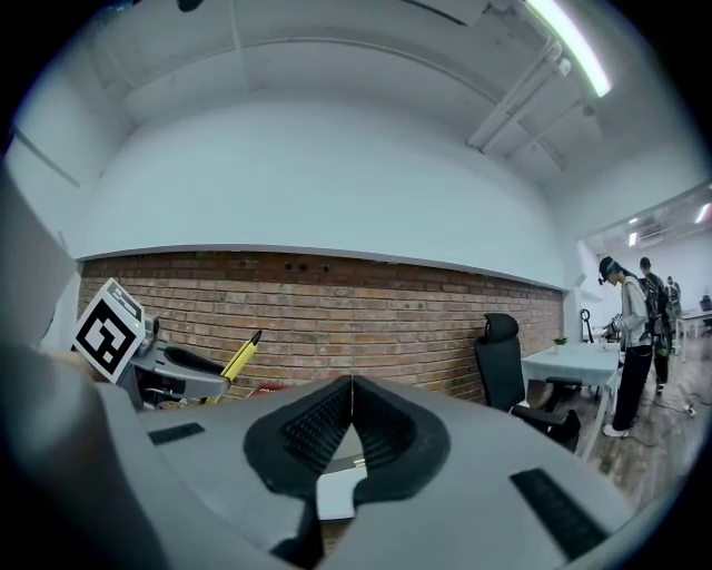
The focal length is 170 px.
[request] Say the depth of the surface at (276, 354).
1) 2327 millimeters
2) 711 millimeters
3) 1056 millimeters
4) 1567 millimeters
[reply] 2)
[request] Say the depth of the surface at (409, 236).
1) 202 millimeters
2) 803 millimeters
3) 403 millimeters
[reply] 2)
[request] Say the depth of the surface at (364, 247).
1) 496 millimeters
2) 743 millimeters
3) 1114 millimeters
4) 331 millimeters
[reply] 2)
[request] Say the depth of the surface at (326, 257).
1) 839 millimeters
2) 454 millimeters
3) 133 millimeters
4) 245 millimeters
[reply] 1)
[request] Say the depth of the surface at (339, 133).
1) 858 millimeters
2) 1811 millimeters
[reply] 1)
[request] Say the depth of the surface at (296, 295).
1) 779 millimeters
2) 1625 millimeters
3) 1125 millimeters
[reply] 1)
